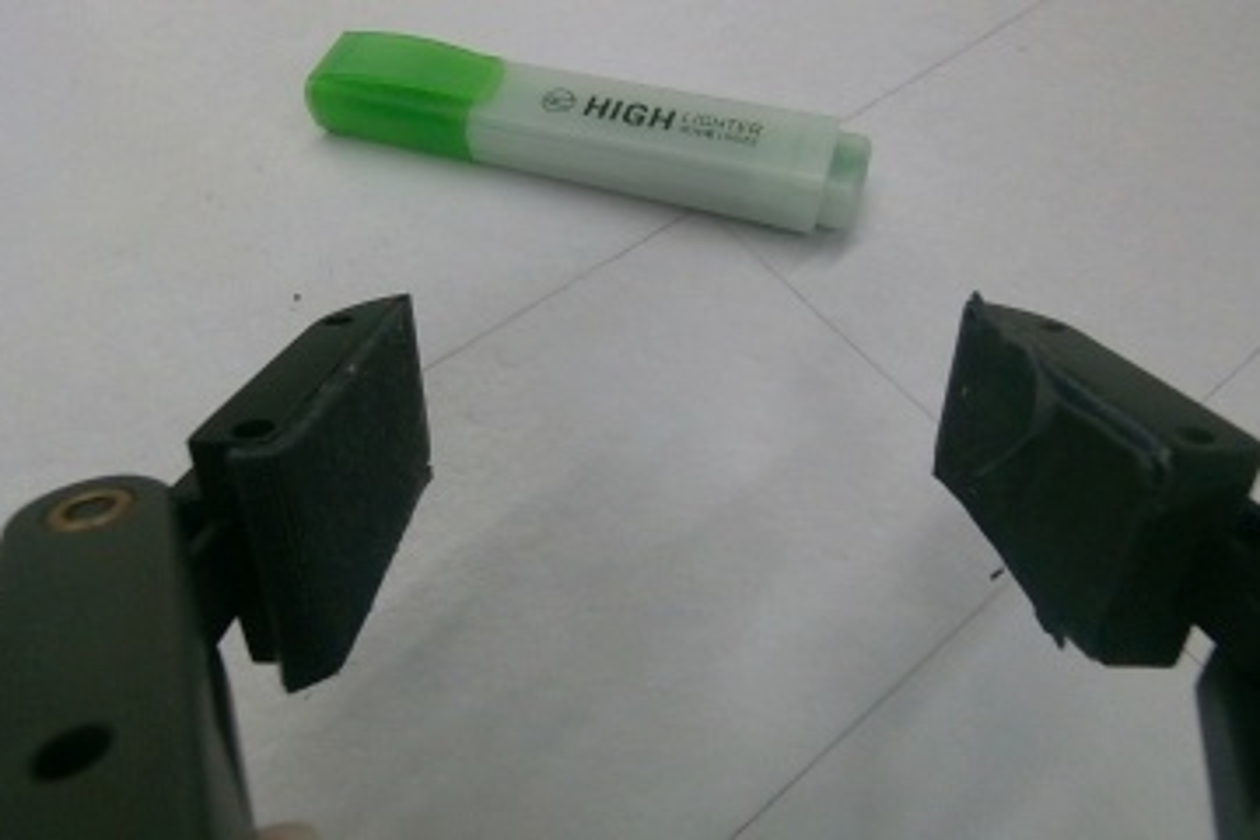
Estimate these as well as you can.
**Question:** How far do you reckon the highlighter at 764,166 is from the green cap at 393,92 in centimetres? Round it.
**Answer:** 8 cm

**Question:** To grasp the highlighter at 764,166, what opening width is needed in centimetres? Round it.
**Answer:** 2 cm

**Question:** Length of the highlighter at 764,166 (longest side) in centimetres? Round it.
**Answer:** 12 cm

